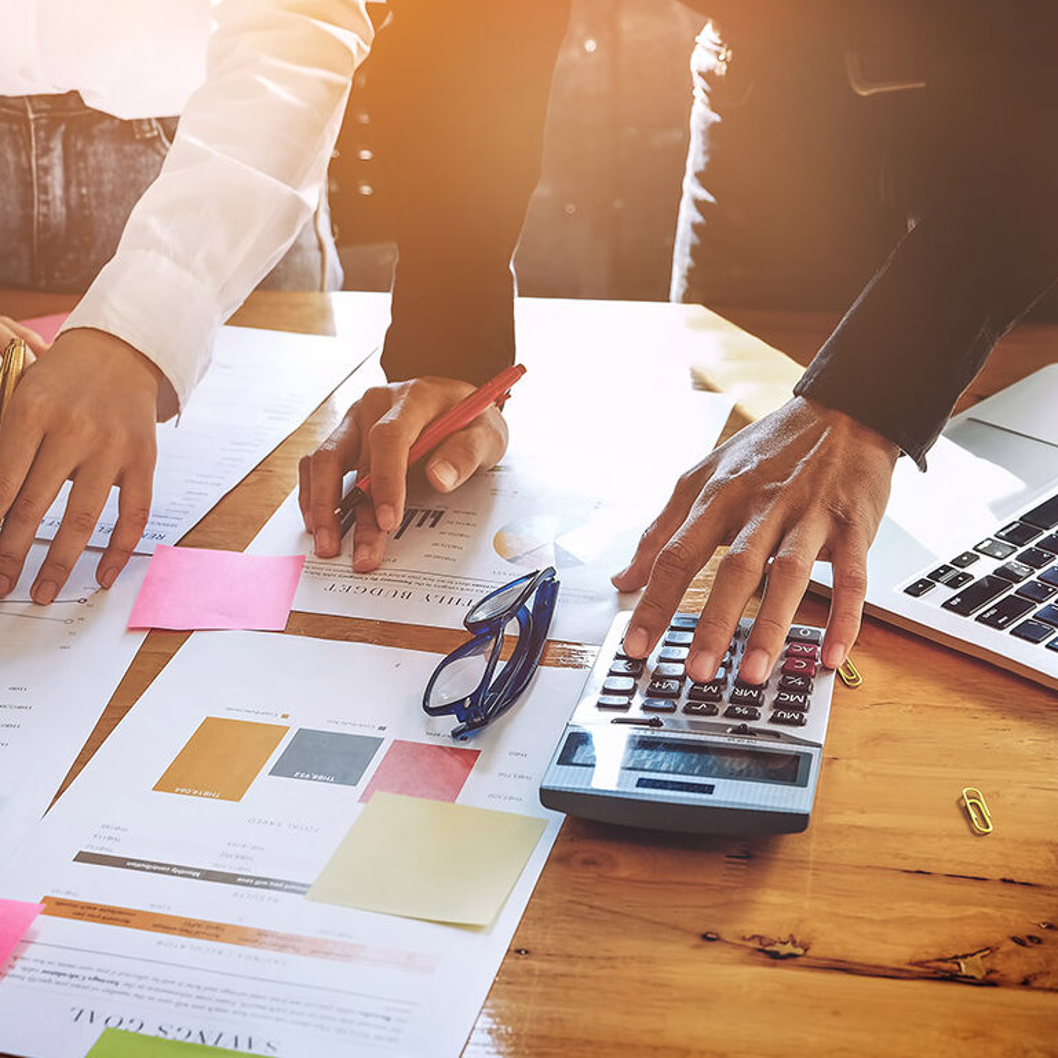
What is the true length of the yellow sticky note at (x=429, y=861), not its size in pixels, in centimeters?
8.1 centimeters
Guess how far the yellow sticky note at (x=429, y=861) is from the lens. In centimeters, please.
69.1 centimeters
Length of the pink sticky note at (x=216, y=590) (longest side), in centimeters?
7.8 centimeters
